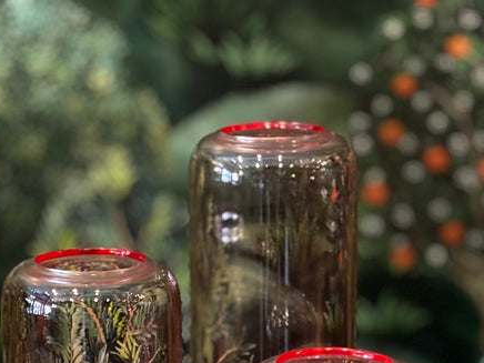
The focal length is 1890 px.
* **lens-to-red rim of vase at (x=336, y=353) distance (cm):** 75.3
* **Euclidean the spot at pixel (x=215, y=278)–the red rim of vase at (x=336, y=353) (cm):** 8.2
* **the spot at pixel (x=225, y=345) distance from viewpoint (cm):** 81.4
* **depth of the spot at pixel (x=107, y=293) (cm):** 74.3
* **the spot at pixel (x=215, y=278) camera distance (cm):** 81.2
